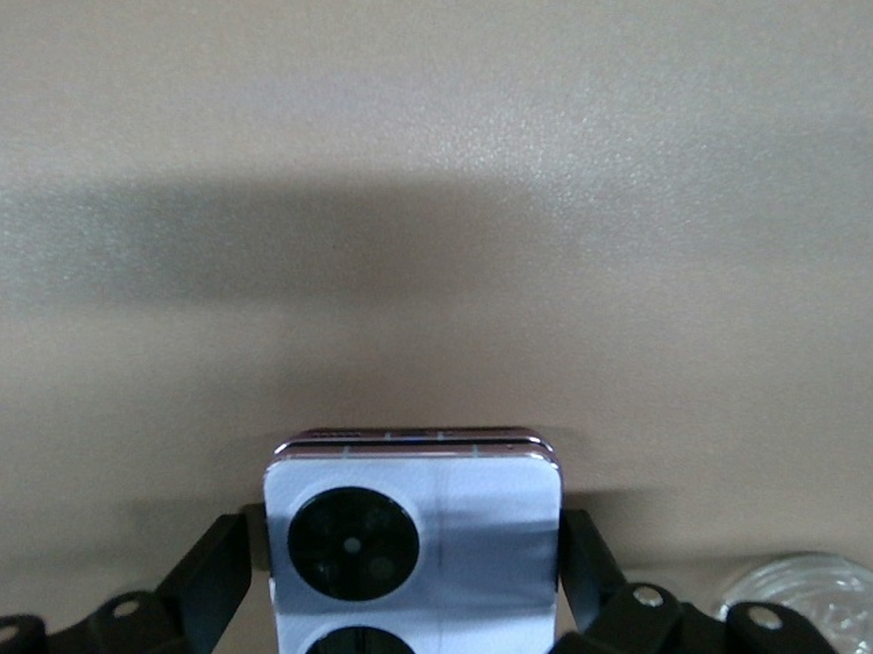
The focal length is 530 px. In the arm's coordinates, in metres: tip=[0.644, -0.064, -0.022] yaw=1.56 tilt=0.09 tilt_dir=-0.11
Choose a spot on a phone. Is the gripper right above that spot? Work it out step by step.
Phone: pixel (413, 537)
Where the gripper would land: (405, 521)
Gap right in the picture ≈ 0.005 m
Gap up in the picture ≈ 0.014 m (as if seen from straight overhead; perspective puts the point's pixel below the landing spot)
Picture right, in the arm's axes = (cos(yaw), sin(yaw)) = (cos(1.56), sin(1.56)) = (0.011, 1.000)
Picture up, in the arm's axes = (-sin(yaw), cos(yaw)) = (-1.000, 0.011)
Move = gap right × picture right + gap up × picture up = 0.005 × (0.011, 1.000) + 0.014 × (-1.000, 0.011) = (-0.014, 0.005) m
Goal = tip + move = (0.644, -0.064) + (-0.014, 0.005) = (0.630, -0.059) m
Distance to move = √((-0.014)² + 0.005²) = 0.015 m
Lined up (within 0.02 m)? 0.015 < 0.02, so yes
